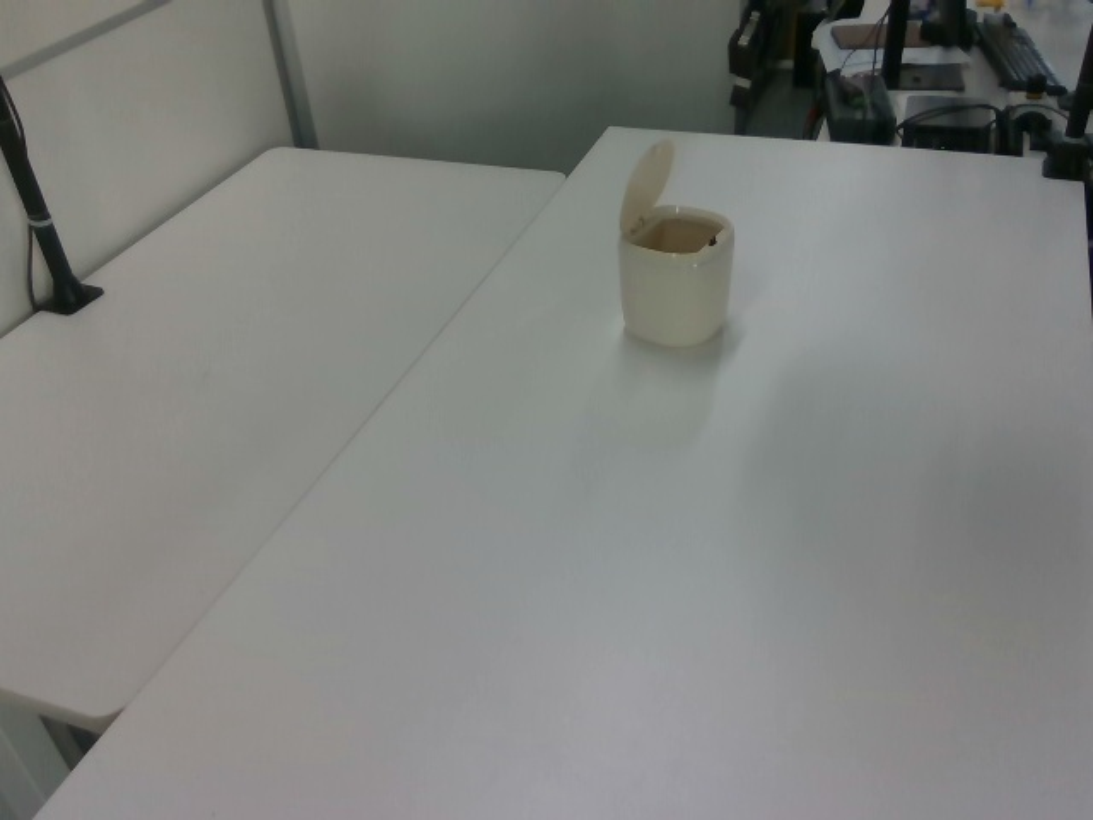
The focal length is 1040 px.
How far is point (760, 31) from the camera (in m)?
1.036
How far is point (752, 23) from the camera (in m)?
1.026
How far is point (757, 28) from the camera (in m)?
1.028
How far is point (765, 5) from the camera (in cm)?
101.6
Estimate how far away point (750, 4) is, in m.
1.020
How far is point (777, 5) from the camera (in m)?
1.054
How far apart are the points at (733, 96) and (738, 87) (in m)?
0.011
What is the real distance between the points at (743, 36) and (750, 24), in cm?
1.4
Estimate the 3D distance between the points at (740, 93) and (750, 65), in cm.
5.7
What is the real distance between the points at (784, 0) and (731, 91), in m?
0.123
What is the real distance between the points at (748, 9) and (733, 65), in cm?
6.1
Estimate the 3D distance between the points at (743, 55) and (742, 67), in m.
0.036
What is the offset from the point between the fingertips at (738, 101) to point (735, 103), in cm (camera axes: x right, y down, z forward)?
-0.5, 0.3, -0.5
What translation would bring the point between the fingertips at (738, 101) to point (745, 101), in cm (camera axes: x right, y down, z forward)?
0.5, 0.3, -1.2
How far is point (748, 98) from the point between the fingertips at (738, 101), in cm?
1.6
